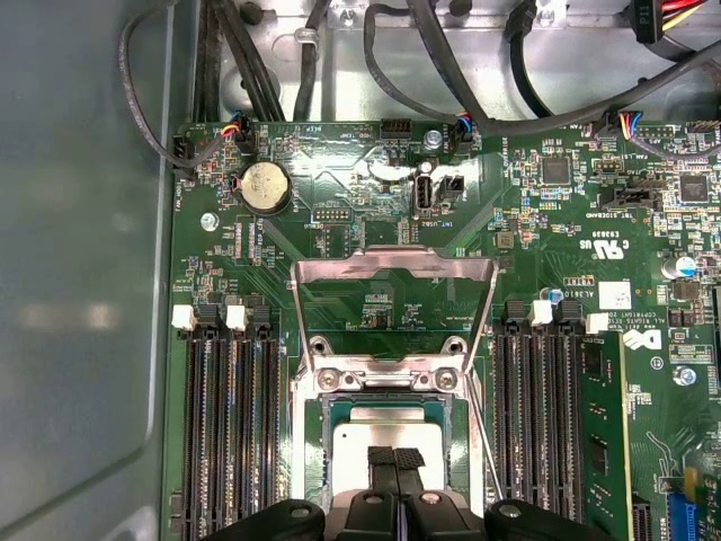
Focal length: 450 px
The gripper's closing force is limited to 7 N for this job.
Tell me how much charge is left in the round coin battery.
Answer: Can't tell from the photo.
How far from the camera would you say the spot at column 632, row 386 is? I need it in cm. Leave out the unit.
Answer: 18.0
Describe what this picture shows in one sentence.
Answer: A top-down view shows a green Dell server board in a metal case, with an open CPU socket, memory slots, cables and a black gripper at the bottom edge.
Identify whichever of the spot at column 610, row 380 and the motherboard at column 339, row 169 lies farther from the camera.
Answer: motherboard at column 339, row 169
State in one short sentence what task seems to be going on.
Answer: A gripper seems to be handling a processor at the open socket of a circuit board.
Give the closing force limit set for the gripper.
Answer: 7 N
